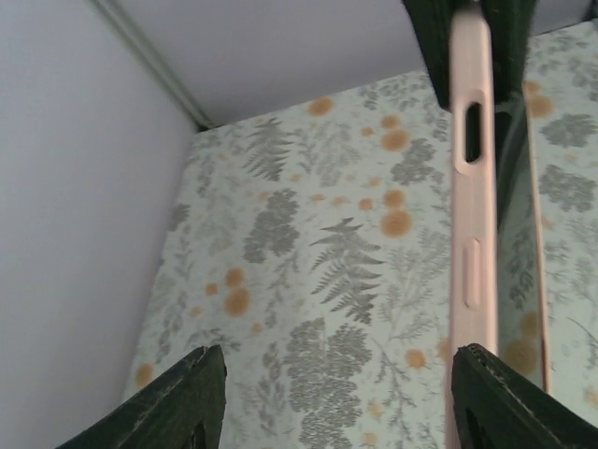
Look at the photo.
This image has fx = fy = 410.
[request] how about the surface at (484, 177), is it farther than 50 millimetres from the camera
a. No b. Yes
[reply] b
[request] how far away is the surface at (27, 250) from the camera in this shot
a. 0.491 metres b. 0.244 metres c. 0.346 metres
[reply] a
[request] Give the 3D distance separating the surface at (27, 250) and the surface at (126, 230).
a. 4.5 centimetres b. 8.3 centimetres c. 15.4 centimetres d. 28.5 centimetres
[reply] c
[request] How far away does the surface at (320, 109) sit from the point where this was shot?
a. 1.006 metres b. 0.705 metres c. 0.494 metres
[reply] b
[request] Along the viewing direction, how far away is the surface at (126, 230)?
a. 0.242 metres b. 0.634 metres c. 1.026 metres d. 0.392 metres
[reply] b
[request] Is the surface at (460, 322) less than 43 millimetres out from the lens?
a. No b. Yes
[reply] a
